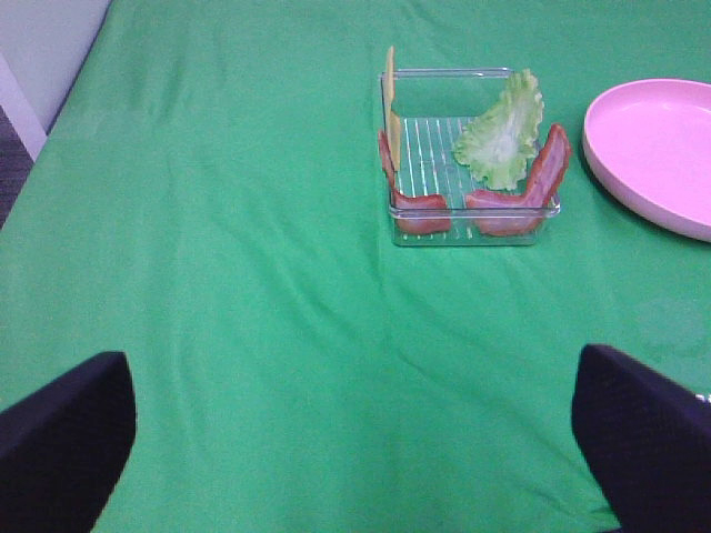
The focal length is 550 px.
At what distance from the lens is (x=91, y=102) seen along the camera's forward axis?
58.2 cm

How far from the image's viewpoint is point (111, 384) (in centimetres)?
10.9

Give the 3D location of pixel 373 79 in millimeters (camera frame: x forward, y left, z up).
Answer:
(614, -23, 182)

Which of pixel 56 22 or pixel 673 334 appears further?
pixel 56 22

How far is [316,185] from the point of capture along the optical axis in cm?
50.6

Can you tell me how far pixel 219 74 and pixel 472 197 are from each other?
32.3 cm

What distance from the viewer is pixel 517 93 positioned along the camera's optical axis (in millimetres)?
502

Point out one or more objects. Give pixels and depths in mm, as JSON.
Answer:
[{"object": "lettuce leaf", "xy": [502, 133], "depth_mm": 518}]

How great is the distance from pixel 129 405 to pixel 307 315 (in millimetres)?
300

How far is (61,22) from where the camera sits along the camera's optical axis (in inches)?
23.21

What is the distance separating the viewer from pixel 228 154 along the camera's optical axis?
0.533m

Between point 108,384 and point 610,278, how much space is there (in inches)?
16.53

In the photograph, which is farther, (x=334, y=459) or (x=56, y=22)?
(x=56, y=22)

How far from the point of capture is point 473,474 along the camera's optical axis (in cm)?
34.6

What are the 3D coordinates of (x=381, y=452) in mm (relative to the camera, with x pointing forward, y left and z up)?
(354, -18, -135)

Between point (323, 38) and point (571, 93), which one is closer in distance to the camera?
point (571, 93)

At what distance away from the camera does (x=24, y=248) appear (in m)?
0.457

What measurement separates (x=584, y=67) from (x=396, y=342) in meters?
0.425
